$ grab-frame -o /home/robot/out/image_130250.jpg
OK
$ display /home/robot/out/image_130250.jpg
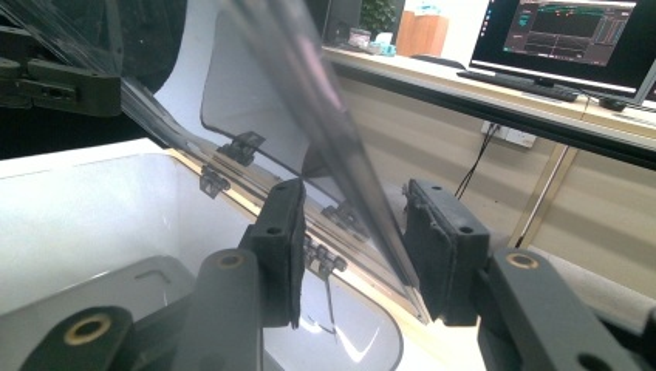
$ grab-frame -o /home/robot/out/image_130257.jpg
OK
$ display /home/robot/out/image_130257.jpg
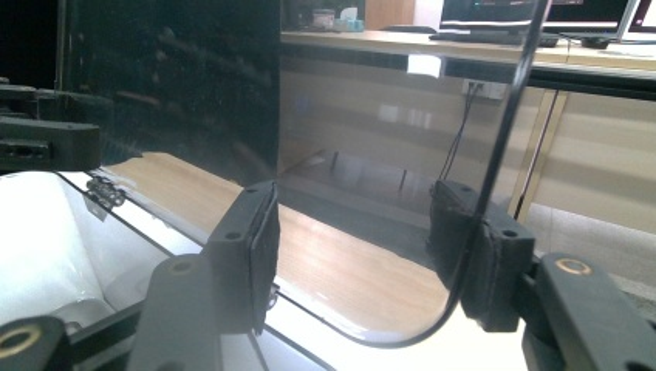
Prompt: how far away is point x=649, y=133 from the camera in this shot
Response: 93.1 cm

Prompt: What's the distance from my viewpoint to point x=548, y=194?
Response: 114.1 cm

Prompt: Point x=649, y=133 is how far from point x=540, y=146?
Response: 25.6 cm

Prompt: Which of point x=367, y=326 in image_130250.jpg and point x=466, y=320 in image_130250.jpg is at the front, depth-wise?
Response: point x=466, y=320 in image_130250.jpg

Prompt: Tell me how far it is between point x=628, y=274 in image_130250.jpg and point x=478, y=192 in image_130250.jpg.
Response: 51.0 cm

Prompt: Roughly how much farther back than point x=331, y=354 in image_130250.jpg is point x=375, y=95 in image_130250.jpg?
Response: 127.1 cm

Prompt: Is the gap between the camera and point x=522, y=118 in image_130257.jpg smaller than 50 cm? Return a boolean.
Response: false

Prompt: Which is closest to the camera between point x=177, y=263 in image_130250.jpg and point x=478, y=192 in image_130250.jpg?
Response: point x=177, y=263 in image_130250.jpg

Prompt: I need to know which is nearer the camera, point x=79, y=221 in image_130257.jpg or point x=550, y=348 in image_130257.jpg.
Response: point x=550, y=348 in image_130257.jpg

